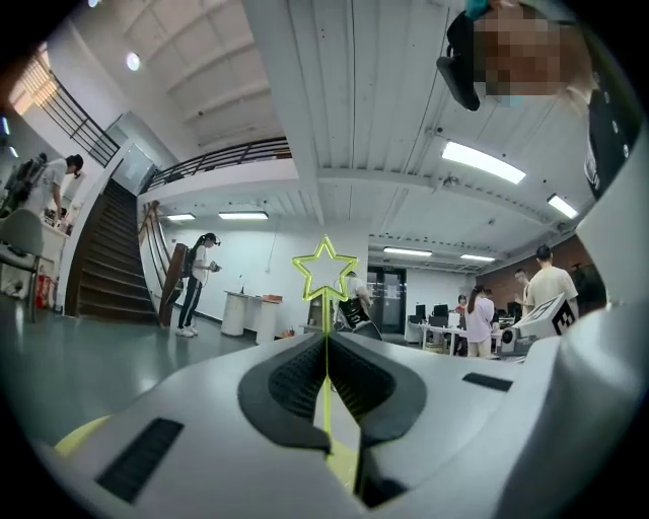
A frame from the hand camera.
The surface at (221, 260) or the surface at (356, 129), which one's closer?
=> The surface at (356, 129)
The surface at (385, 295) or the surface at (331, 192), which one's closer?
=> The surface at (331, 192)
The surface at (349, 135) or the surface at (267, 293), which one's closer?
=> The surface at (349, 135)
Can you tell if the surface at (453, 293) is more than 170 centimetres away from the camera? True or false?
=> True
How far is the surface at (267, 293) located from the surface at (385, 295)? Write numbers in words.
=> Three hundred forty-five centimetres
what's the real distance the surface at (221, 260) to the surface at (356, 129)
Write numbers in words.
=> Three hundred forty-seven centimetres
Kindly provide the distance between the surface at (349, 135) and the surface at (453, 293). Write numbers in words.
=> Five hundred thirty-eight centimetres
